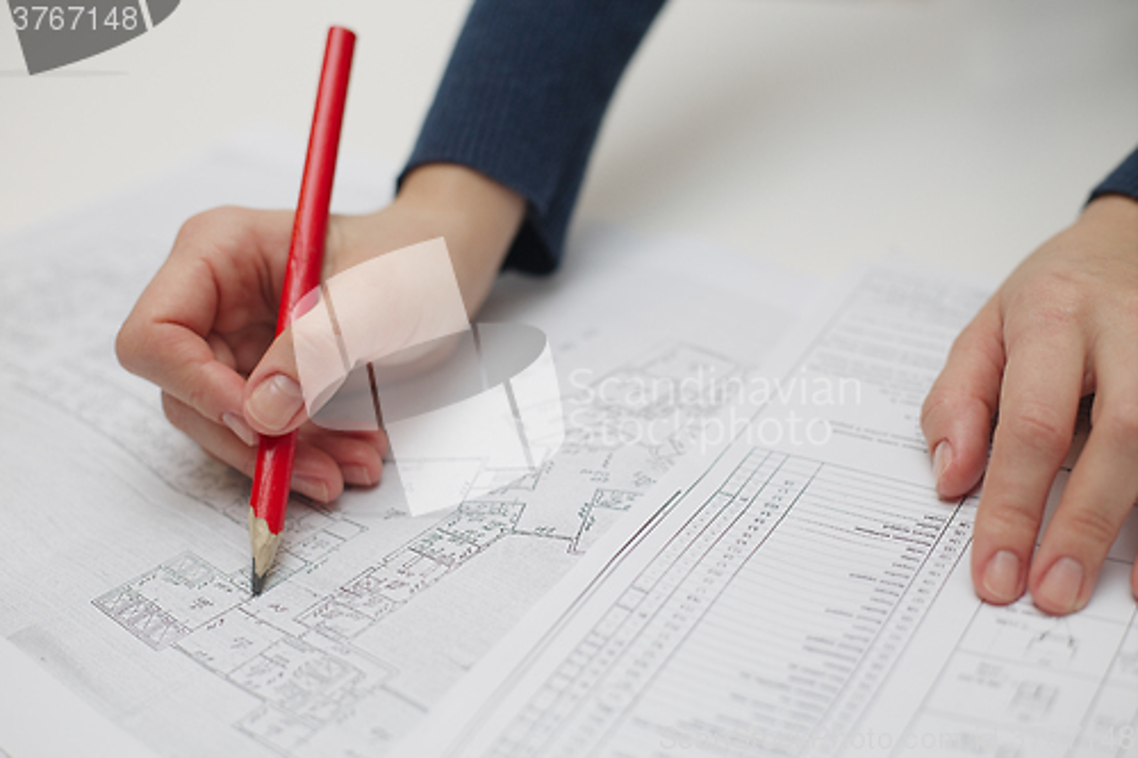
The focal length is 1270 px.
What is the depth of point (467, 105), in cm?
44.3
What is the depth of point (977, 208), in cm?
47.6
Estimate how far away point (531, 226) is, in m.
0.450
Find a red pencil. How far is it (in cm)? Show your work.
Position in the image: (294, 287)
Endpoints: (253, 592), (340, 28)
Size in the image = √((340 − 253)² + (592 − 28)²) = 571 px
True size ≈ 16.0 cm
Depth = focal length × true size / size in the image = 1270 × 16.0 / 571 = 35.6 cm
